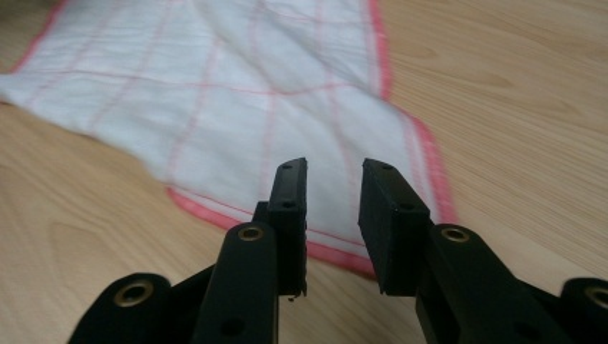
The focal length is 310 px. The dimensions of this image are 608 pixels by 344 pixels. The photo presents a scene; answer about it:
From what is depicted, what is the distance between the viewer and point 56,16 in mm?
247

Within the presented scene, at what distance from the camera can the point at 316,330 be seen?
0.415 feet

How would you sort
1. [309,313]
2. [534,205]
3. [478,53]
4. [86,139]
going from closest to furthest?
[309,313] < [534,205] < [86,139] < [478,53]

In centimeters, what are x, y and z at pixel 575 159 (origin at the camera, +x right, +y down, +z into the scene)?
(14.4, -0.7, 16.2)

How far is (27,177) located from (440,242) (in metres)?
0.208

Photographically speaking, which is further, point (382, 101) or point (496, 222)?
point (382, 101)

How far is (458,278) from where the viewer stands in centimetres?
5.6

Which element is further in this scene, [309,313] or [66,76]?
[66,76]

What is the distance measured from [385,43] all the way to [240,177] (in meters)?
0.138

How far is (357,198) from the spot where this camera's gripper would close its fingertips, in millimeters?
48

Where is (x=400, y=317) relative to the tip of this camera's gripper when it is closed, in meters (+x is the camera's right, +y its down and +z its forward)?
(0.031, 0.052, 0.015)

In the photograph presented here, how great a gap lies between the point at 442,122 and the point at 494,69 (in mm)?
60

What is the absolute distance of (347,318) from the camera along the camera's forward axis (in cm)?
12.8

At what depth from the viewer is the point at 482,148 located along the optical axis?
0.168m

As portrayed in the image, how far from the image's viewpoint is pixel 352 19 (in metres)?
0.231

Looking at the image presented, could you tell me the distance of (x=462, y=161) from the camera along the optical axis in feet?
0.539

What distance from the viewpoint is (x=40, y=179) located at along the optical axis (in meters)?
0.168

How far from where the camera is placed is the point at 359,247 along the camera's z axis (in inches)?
5.64

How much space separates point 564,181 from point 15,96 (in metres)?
0.327

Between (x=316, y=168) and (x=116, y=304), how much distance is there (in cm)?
12.0

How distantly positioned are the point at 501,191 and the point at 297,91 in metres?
0.125

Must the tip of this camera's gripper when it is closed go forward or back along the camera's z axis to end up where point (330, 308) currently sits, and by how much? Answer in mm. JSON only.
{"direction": "forward", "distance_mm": 18}

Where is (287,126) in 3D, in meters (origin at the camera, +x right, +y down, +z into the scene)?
(-0.009, -0.027, 0.180)

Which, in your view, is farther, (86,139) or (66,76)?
(66,76)

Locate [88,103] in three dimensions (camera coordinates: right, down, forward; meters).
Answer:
(-0.136, -0.044, 0.196)

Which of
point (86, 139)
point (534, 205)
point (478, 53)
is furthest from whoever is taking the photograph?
point (478, 53)

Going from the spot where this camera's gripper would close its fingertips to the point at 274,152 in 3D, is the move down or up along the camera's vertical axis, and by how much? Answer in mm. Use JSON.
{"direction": "up", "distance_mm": 19}
